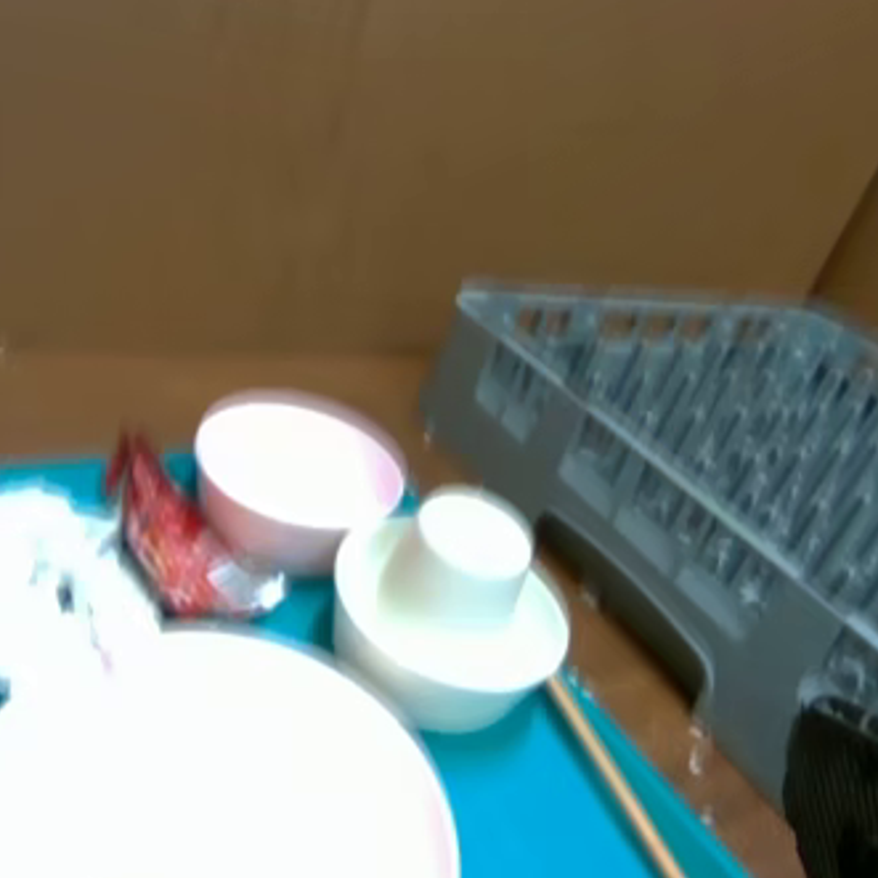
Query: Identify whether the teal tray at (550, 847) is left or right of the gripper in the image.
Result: right
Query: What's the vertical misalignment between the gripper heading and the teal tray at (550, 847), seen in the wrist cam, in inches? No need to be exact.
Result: 10 down
